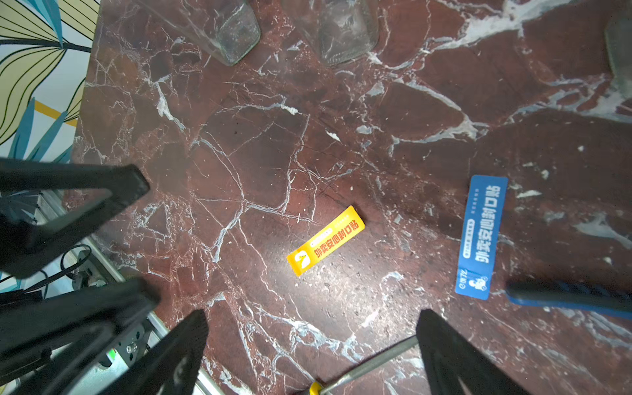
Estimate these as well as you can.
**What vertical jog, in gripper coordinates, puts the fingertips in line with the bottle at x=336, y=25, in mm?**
Up: 126 mm

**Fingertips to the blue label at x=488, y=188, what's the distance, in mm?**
146 mm

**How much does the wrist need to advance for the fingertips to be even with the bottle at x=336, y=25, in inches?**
7.1 in

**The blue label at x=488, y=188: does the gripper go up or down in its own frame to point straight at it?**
Up

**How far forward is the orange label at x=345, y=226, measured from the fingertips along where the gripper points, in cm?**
10.1 cm

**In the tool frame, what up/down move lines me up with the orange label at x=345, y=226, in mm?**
Down: 23 mm

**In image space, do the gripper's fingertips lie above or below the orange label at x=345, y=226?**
Below

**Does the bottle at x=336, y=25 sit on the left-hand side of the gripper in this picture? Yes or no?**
No

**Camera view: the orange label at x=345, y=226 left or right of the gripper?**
Right

